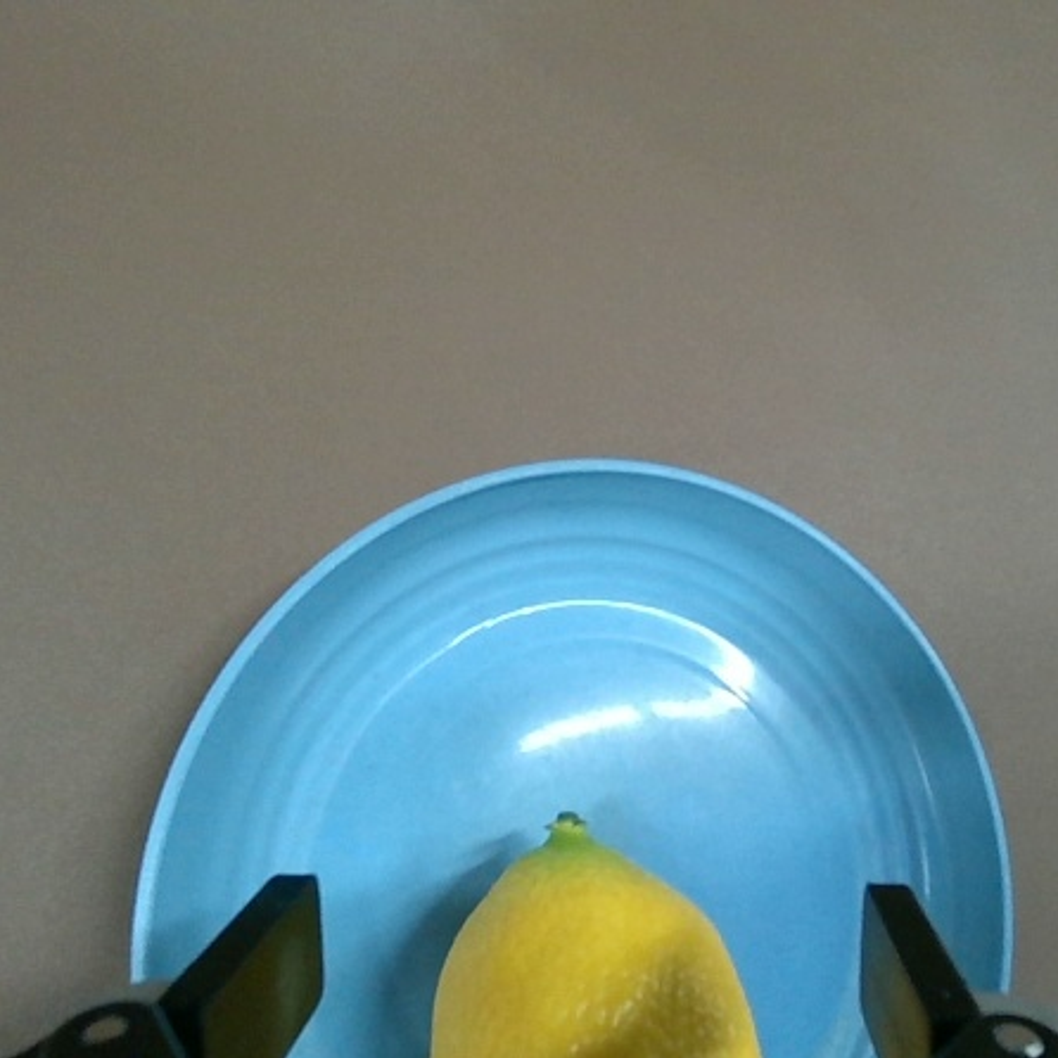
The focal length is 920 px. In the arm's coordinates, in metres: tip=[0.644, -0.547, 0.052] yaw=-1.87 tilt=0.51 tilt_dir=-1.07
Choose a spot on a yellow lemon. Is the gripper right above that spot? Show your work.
Yellow lemon: pixel (596, 997)
Spot straight below the gripper: (592, 927)
Offset right in the image ≈ -0.004 m
Offset up in the image ≈ -0.010 m
Image right, in the arm's axes = (cos(yaw), sin(yaw)) = (cos(-1.87), sin(-1.87)) = (-0.295, -0.956)
Image up, in the arm's axes = (-sin(yaw), cos(yaw)) = (0.956, -0.295)
Move = offset right × image right + offset up × image up = -0.004 × (-0.295, -0.956) + (-0.010) × (0.956, -0.295) = (-0.008, 0.007) m
Target = tip + move = (0.644, -0.547) + (-0.008, 0.007) = (0.636, -0.540) m
Length of the move = √((-0.008)² + 0.007²) = 0.011 m
Lined up (within 0.02 m)? 0.011 < 0.02, so yes
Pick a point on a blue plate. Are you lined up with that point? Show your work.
Blue plate: pixel (383, 689)
Spot straight below the gripper: (592, 927)
Offset right in the image ≈ -0.035 m
Offset up in the image ≈ 0.049 m
Image right, in the arm's axes = (cos(yaw), sin(yaw)) = (cos(-1.87), sin(-1.87)) = (-0.295, -0.956)
Image up, in the arm's axes = (-sin(yaw), cos(yaw)) = (0.956, -0.295)
Move = offset right × image right + offset up × image up = -0.035 × (-0.295, -0.956) + 0.049 × (0.956, -0.295) = (0.057, 0.019) m
Target = tip + move = (0.644, -0.547) + (0.057, 0.019) = (0.701, -0.528) m
Length of the move = √(0.057² + 0.019²) = 0.060 m
Lined up (within 0.02 m)? 0.060 ≥ 0.02, so no
